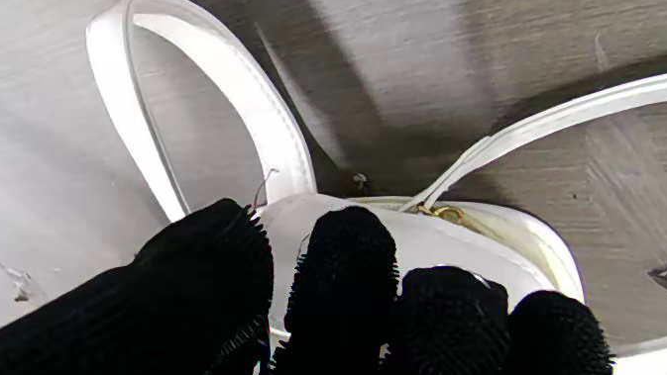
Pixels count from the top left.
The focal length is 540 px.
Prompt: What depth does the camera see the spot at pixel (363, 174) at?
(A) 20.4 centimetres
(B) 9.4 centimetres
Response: A

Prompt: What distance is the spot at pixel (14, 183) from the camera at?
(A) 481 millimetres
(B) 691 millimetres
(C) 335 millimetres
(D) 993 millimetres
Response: C

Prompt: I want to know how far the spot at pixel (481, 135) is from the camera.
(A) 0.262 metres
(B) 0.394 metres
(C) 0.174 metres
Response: C

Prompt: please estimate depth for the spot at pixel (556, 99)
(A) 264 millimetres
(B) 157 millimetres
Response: B

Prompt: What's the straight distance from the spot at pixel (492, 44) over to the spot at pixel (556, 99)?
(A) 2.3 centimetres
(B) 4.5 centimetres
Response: A

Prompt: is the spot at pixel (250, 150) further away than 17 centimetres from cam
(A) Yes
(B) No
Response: A

